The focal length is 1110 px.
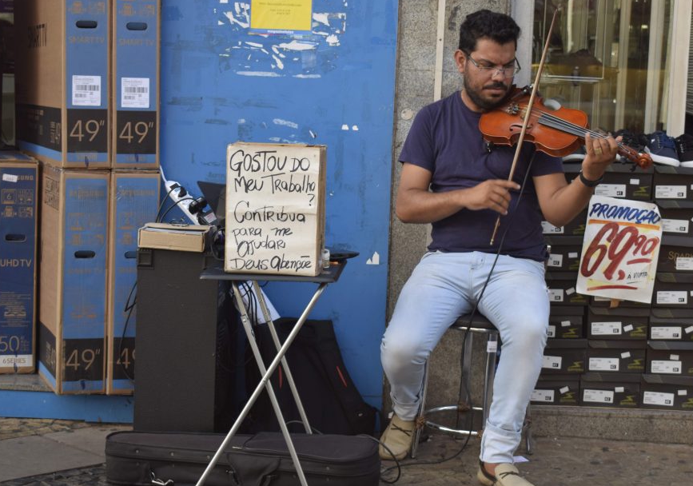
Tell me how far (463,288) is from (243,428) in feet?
3.49

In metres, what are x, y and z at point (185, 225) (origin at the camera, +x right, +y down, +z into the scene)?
(-0.62, -0.07, 4.29)

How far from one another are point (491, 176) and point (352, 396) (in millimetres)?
1107

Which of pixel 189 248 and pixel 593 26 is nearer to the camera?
pixel 189 248

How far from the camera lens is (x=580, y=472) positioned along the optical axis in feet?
14.4

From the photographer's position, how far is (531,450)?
15.2 feet

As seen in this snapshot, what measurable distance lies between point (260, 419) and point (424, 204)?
1.13 metres

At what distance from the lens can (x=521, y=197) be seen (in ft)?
14.1

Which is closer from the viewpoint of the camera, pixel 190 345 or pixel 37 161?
pixel 190 345

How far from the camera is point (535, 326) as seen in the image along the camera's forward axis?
13.2ft

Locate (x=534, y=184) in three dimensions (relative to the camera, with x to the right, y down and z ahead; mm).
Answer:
(731, -229, 4315)

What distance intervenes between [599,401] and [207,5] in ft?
7.89

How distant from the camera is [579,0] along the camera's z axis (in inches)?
207

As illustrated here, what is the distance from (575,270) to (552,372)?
457 mm

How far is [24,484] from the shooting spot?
4008 millimetres

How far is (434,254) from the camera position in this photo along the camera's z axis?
4402 mm

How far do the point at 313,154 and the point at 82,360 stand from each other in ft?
5.14

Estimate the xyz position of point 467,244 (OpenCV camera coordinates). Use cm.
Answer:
(47, 1, 432)

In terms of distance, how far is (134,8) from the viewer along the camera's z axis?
453 centimetres

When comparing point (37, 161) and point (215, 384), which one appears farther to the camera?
point (37, 161)

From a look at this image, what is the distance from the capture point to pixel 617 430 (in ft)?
15.9
